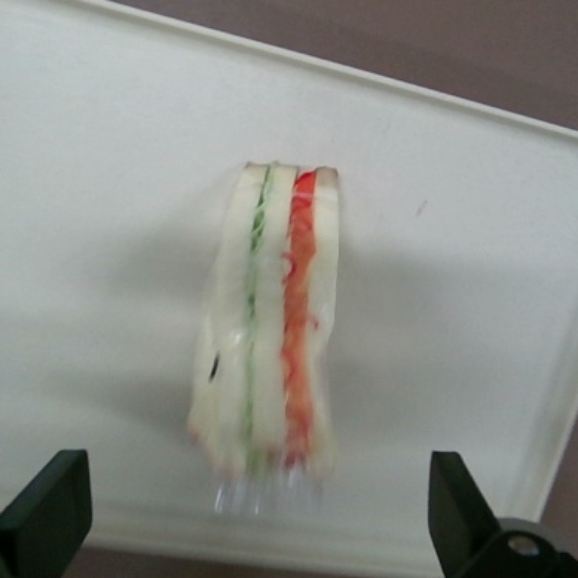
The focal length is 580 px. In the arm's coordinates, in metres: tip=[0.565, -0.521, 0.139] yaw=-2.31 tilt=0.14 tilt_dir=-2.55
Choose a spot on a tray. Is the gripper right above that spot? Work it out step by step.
Tray: at (8, 208)
Going straight down, the gripper lands at: (252, 369)
Error right in the picture ≈ -0.110 m
Error up in the picture ≈ 0.062 m
Picture right, in the arm's axes = (cos(yaw), sin(yaw)) = (cos(-2.31), sin(-2.31)) = (-0.674, -0.739)
Picture up, in the arm's axes = (-sin(yaw), cos(yaw)) = (0.739, -0.674)
Move = error right × picture right + error up × picture up = -0.110 × (-0.674, -0.739) + 0.062 × (0.739, -0.674) = (0.120, 0.040) m
New position = tip + move = (0.565, -0.521) + (0.120, 0.040) = (0.685, -0.481) m
Length of the move = √(0.120² + 0.040²) = 0.126 m
Lined up (within 0.02 m)? 0.126 ≥ 0.02, so no
